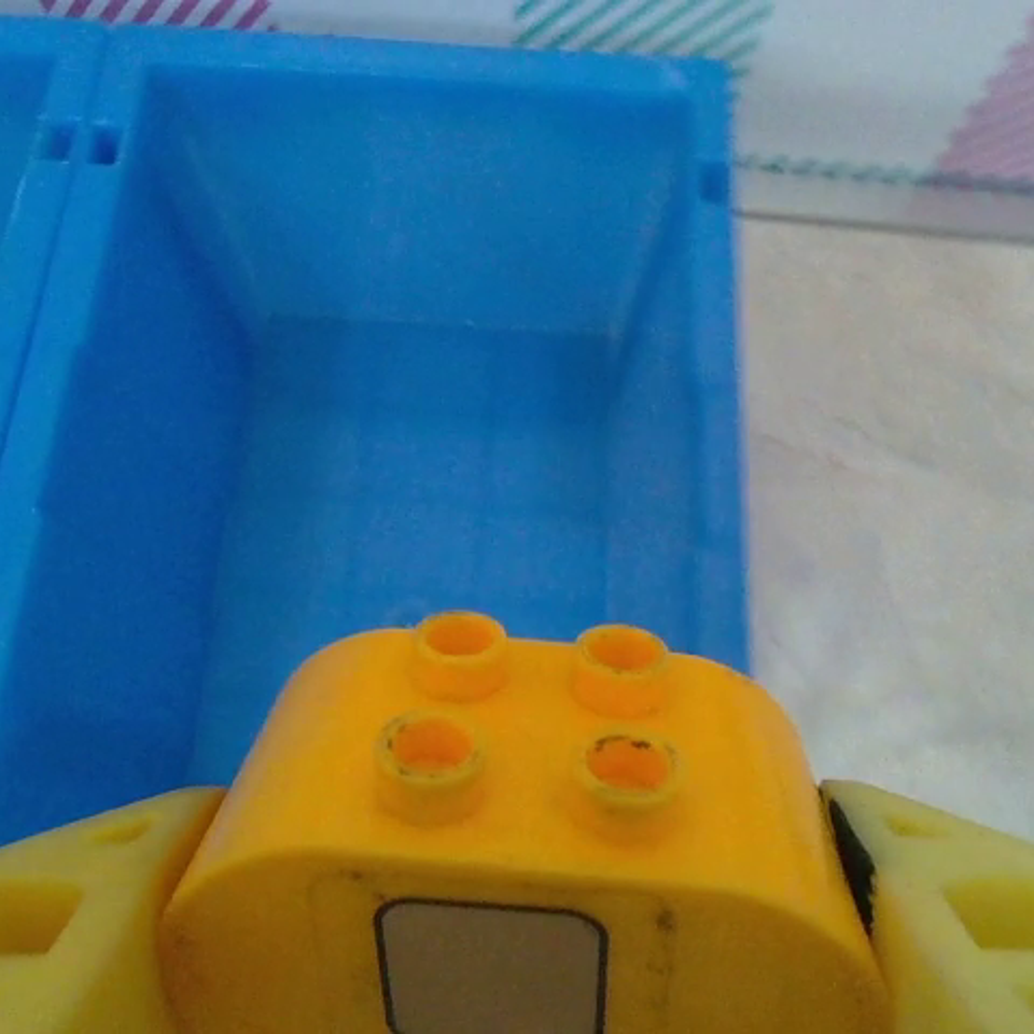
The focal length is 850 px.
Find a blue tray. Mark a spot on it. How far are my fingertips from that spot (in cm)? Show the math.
Where the fingertips would meet: at (511, 839), depth ≈ 9.3 cm
Blue tray: at (382, 360), depth ≈ 29.8 cm
Forward = object depth - fingertip depth = 29.8 - 9.3 = 20.5 cm
Right of the fingertips ≈ -4.2 cm
Down from the fingertips ≈ -9.1 cm
Total distance = √(forward² + right² + down²) = √(20.5² + (-4.2)² + (-9.1)²) = 22.8 cm
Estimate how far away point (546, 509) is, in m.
0.284
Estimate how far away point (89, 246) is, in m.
0.185
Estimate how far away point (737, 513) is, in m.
0.170
